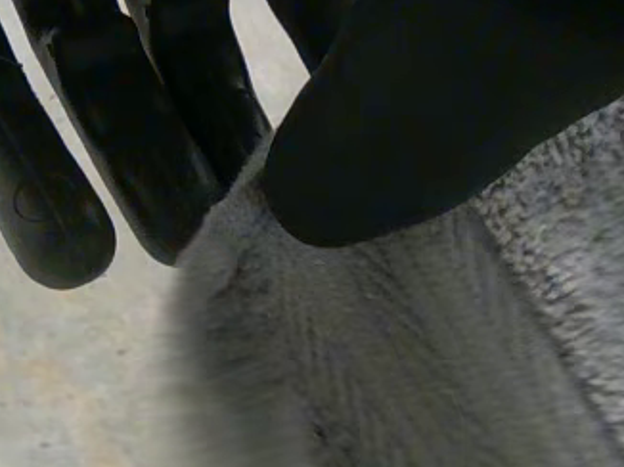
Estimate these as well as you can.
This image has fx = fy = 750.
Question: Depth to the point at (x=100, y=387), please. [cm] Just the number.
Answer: 52.4

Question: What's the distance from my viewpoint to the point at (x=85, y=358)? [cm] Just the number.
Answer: 52.9

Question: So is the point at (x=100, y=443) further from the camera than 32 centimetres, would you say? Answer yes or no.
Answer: Yes.

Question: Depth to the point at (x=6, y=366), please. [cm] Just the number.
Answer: 52.3

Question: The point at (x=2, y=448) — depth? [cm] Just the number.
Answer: 50.3

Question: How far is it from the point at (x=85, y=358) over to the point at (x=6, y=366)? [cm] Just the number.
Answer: 5.6

